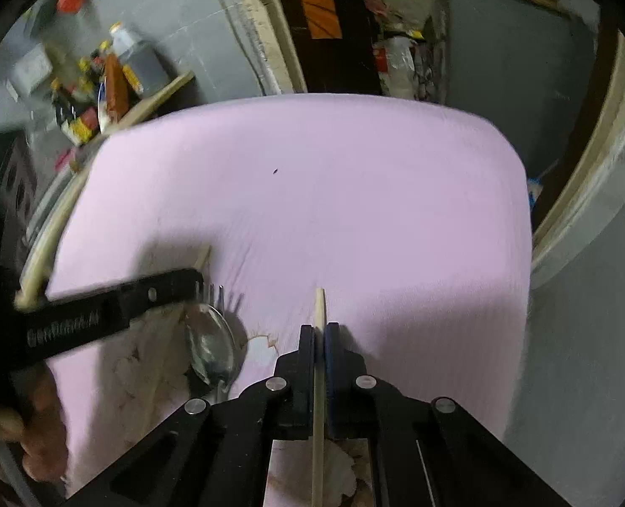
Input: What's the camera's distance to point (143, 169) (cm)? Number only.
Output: 22.1
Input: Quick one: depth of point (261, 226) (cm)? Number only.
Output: 15.8
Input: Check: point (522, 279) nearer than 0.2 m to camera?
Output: yes
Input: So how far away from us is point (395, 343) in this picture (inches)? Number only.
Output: 4.2
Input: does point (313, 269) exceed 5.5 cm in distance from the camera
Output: yes
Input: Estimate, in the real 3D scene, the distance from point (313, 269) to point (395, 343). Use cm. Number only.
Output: 5.6
